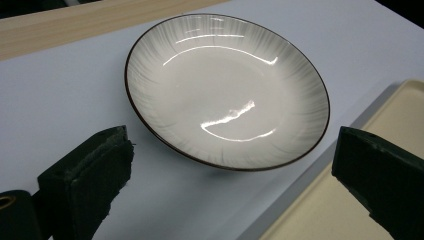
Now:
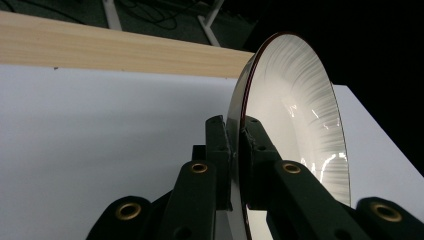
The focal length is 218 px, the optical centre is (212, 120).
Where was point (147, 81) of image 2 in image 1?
[96, 45]
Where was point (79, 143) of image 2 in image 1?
[45, 122]
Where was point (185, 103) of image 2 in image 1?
hidden
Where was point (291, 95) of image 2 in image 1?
out of view
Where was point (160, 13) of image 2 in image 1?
out of view
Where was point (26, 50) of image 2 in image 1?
out of view
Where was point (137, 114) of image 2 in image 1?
[95, 79]
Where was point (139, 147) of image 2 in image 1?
[106, 107]
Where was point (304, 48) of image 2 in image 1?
out of view
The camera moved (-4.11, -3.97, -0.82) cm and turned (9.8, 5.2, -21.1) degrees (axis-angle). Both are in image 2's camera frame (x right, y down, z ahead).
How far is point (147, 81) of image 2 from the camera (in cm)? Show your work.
Same point in image 1: (96, 45)
Lens distortion: small
Without the rotation = (96, 45) rotated by (-9.8, -5.2, 21.1) degrees = (106, 42)
Parallax in x = 106 − 147 = -41 px
Pixels from centre = 106 − 212 = -106 px
Depth = (focal length × move right − pixels from centre × move ahead) ÷ parallax = (218 × (-4.11) − (-106) × (-0.82)) ÷ (-41) = (-895.98 − 86.92) ÷ (-41) = -982.9 ÷ (-41) = 24.0 cm
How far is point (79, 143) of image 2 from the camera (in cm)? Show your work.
Same point in image 1: (45, 122)
Lens distortion: small
Without the rotation = (45, 122) rotated by (-9.8, -5.2, 21.1) degrees = (18, 92)
Parallax in x = 18 − 79 = -61 px
Pixels from centre = 18 − 212 = -194 px
Depth = (focal length × move right − pixels from centre × move ahead) ÷ parallax = (218 × (-4.11) − (-194) × (-0.82)) ÷ (-61) = (-895.98 − 159.08) ÷ (-61) = -1055.06 ÷ (-61) = 17.3 cm
